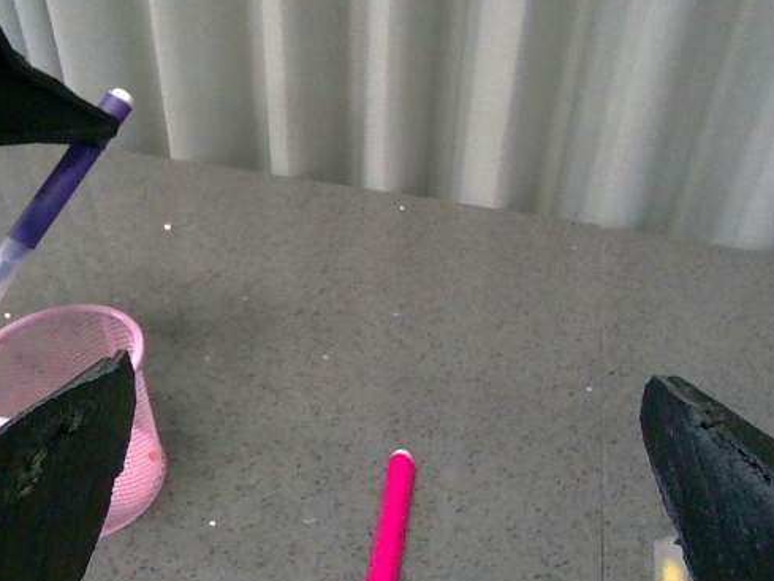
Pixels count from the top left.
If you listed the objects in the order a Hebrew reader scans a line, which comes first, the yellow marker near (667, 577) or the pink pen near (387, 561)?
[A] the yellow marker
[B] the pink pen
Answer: A
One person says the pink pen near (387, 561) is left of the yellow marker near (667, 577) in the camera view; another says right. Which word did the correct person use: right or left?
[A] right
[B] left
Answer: B
